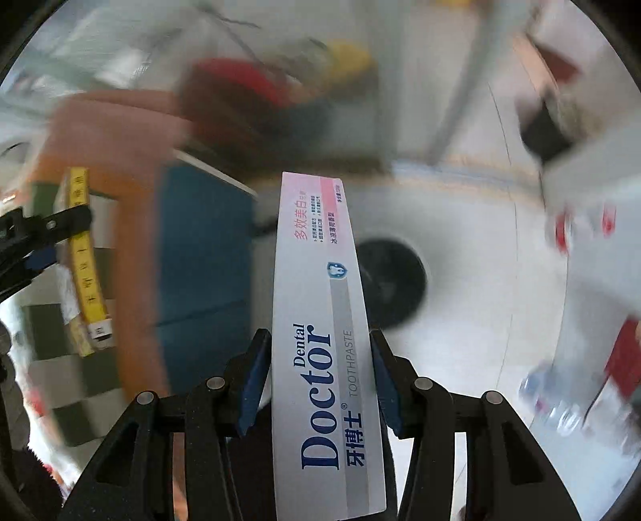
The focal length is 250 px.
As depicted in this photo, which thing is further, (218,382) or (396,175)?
(396,175)

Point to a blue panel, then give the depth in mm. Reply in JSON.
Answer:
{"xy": [200, 248], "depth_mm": 567}

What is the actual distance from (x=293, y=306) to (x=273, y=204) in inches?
30.96

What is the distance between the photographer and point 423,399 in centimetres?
6.6

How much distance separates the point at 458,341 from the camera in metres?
0.738

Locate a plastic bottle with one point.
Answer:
(561, 409)

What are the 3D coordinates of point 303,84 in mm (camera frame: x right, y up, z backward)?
(-28, 352, -369)

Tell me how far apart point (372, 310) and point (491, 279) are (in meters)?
0.468

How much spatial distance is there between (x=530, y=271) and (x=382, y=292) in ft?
2.014

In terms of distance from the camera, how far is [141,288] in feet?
1.167

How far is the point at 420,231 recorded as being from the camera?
29.68 inches

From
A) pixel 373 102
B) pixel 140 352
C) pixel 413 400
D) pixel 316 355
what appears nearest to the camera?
pixel 413 400

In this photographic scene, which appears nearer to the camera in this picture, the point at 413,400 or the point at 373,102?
the point at 413,400

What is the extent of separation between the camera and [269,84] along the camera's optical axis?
1.209ft

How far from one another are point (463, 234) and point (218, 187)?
30.34 inches

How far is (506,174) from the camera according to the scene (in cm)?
66.1

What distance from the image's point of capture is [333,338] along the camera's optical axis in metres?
0.110

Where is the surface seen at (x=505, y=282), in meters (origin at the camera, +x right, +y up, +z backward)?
(0.660, -0.039, -0.689)

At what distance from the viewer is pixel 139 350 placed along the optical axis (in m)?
0.344
